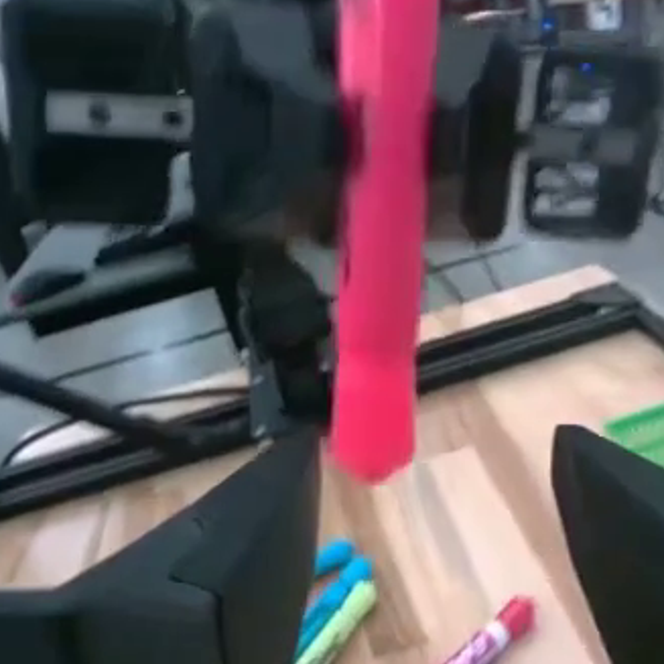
How far should I advance the hand so its fingertips are level with the pink marker @ column 374, row 348? Round it. 2 cm
Does reaching the pink marker @ column 374, row 348 mean moving the hand left or right? left
